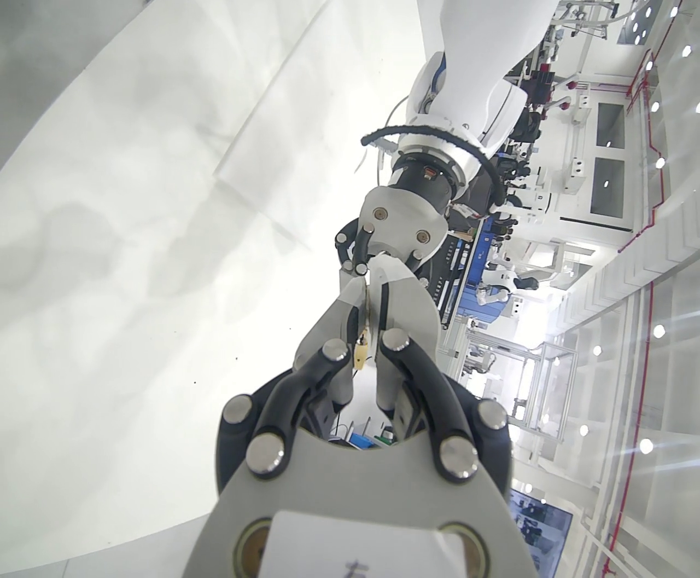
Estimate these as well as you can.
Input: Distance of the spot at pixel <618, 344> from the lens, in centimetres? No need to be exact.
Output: The depth of the spot at pixel <618, 344> is 401 cm.
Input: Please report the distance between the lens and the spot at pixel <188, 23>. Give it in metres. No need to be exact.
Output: The estimated depth of the spot at pixel <188, 23> from the camera is 0.20 m.
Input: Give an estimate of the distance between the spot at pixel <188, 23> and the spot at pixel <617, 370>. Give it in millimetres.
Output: The spot at pixel <188, 23> and the spot at pixel <617, 370> sit about 5856 mm from each other.
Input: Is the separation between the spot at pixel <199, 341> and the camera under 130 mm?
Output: no
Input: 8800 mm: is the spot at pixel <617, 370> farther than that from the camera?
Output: no
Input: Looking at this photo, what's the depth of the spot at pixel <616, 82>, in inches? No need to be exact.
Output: In this image, the depth of the spot at pixel <616, 82> is roughly 186 in.
